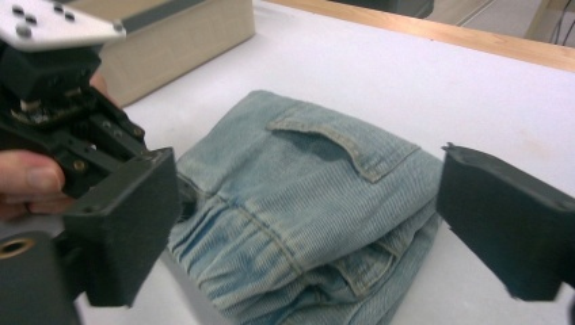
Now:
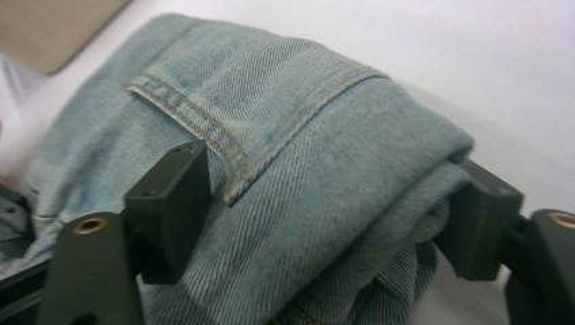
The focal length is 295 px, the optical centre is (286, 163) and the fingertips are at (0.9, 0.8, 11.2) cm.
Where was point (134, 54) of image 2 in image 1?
[264, 110]
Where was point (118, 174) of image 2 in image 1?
[263, 173]
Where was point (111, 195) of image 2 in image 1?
[255, 185]
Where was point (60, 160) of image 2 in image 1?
[213, 162]
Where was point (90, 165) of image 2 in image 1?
[241, 167]
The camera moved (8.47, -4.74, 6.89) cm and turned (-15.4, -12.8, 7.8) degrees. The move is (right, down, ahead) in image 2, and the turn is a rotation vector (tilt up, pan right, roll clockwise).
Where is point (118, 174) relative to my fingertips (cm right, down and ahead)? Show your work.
Same point in image 1: (263, 173)
Lens distortion: small
With the camera's turn undone = (263, 173) rotated by (15.4, 12.8, -7.8) degrees = (326, 91)
Parallax in x = 326 − 118 = 208 px
Pixels from centre = 326 − 286 = 40 px
Depth = (focal length × move right − pixels from centre × move ahead) / parallax = (295 × 8.47 − 40 × 6.89) / 208 = (2498.65 − 275.6) / 208 = 2223.05 / 208 = 10.7 cm
Right of the camera = (x − centre x) × depth / focal length = (118 − 286) × 10.7 / 295 = -6.1 cm
Down from the camera = (y − centre y) × depth / focal length = (174 − 163) × 10.7 / 295 = 0.4 cm
Offset = (right, down, depth) − fingertips = (-6.1, 0.4, 10.7) − (0.9, 0.8, 11.2) = (-7.0, -0.4, -0.5) cm
Between the fingers? no
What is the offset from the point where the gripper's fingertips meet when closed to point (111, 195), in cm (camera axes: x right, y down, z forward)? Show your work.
Same point in image 1: (255, 185)
Lens distortion: small
With the camera's turn undone = (255, 185) rotated by (15.4, 12.8, -7.8) degrees = (319, 104)
Parallax in x = 319 − 111 = 208 px
Pixels from centre = 319 − 286 = 33 px
Depth = (focal length × move right − pixels from centre × move ahead) / parallax = (295 × 8.47 − 33 × 6.89) / 208 = (2498.65 − 227.37) / 208 = 2271.28 / 208 = 10.9 cm
Right of the camera = (x − centre x) × depth / focal length = (111 − 286) × 10.9 / 295 = -6.5 cm
Down from the camera = (y − centre y) × depth / focal length = (195 − 163) × 10.9 / 295 = 1.2 cm
Offset = (right, down, depth) − fingertips = (-6.5, 1.2, 10.9) − (0.9, 0.8, 11.2) = (-7.4, 0.4, -0.3) cm
Between the fingers? no
